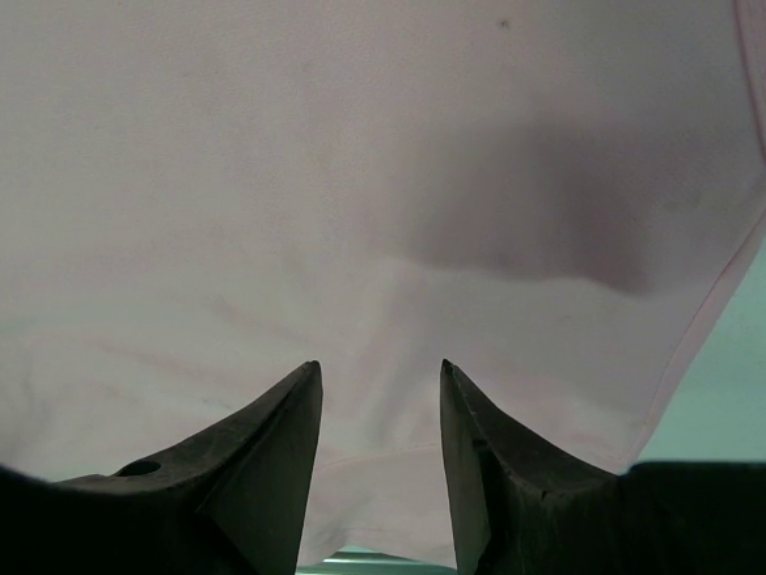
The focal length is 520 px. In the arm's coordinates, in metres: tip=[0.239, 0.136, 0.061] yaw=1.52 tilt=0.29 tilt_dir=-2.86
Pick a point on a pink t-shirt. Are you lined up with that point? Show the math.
Pink t-shirt: pixel (224, 193)
Spot straight below the gripper: (397, 282)
Gap right in the image: about -0.060 m
Gap up in the image: about 0.034 m
Image right, in the arm's axes = (cos(yaw), sin(yaw)) = (cos(1.52), sin(1.52)) = (0.051, 0.999)
Image up, in the arm's axes = (-sin(yaw), cos(yaw)) = (-0.999, 0.051)
Move = gap right * image right + gap up * image up = -0.060 * (0.051, 0.999) + 0.034 * (-0.999, 0.051) = (-0.037, -0.058) m
Target = tip + move = (0.239, 0.136) + (-0.037, -0.058) = (0.202, 0.078) m
Length of the move = sqrt((-0.037)^2 + (-0.058)^2) = 0.069 m
Lined up (within 0.02 m)? 0.069 >= 0.02, so no
